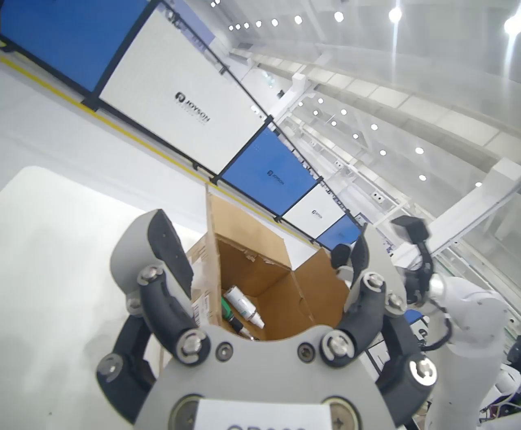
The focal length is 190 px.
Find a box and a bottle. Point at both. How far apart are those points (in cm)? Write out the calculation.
Box: at (251, 261), depth ≈ 49.8 cm
Bottle: at (244, 305), depth ≈ 51.0 cm
Offset across the image ≈ 12.1 cm
Depth offset = 51.0 - 49.8 = 1.2 cm
Distance = √(offset across the image² + depth offset²) = √(12.1² + 1.2²) = 12.2 cm
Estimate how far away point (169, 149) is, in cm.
235.4
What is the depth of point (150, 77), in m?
1.759
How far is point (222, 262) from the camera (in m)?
0.463
